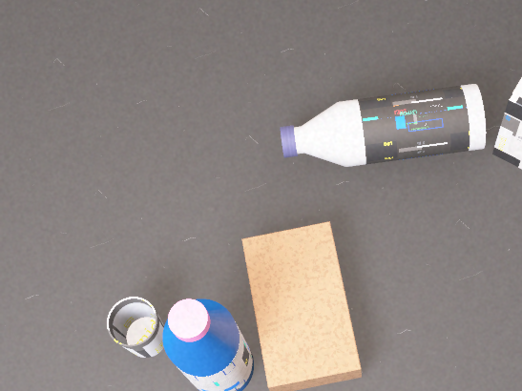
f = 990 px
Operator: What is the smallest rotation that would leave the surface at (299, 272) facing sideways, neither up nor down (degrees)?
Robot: Approx. 90 degrees
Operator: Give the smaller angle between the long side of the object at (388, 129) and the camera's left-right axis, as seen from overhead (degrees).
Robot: Approx. 6 degrees
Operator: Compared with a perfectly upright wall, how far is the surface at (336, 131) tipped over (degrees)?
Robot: Approx. 60 degrees
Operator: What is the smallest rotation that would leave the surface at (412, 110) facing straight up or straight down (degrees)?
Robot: Approx. 2 degrees
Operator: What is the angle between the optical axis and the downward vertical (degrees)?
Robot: Approx. 22 degrees
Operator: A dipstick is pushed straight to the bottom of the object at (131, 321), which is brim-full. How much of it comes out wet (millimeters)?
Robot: Approx. 57 mm
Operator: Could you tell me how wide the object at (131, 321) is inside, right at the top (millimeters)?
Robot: Approx. 41 mm
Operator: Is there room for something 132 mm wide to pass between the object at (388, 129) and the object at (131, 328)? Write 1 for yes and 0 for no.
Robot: 1
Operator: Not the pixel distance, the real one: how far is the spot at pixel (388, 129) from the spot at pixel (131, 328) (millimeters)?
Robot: Approx. 303 mm
